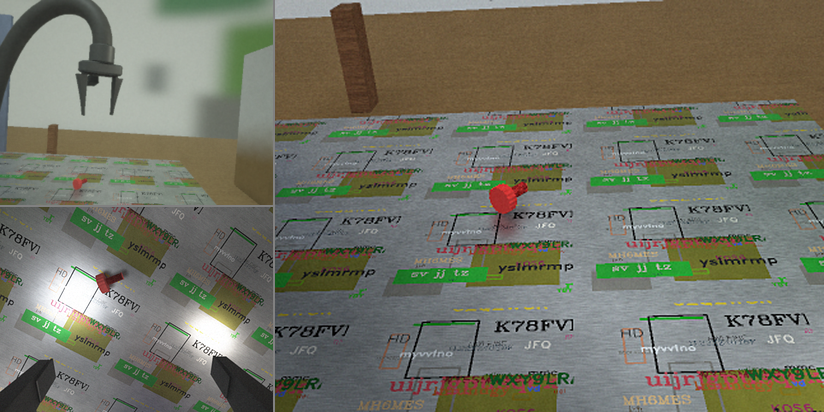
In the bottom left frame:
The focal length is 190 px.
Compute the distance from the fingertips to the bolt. From the fingertips, the distance to the bolt comes to 19.5 centimetres.
